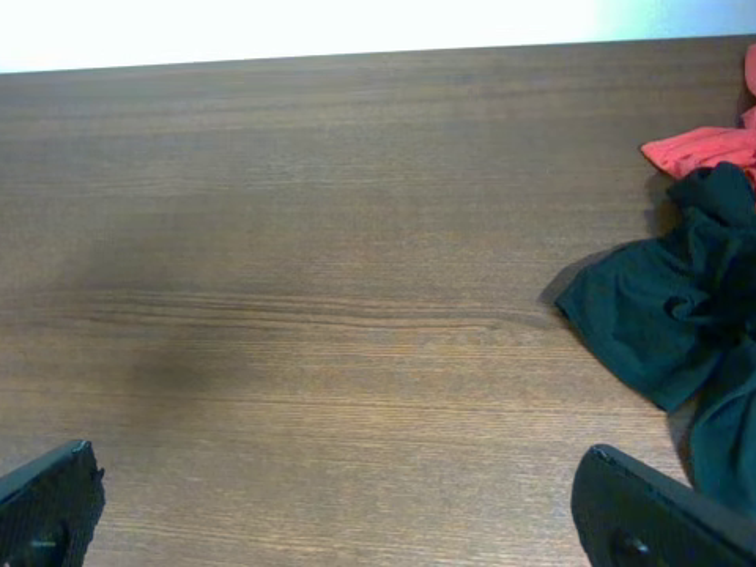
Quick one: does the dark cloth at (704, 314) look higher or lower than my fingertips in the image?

Higher

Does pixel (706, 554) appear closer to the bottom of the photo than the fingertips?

Yes

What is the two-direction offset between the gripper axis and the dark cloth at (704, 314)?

29.6 cm right; 12.3 cm down

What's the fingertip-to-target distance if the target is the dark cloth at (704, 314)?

Approx. 43.5 cm

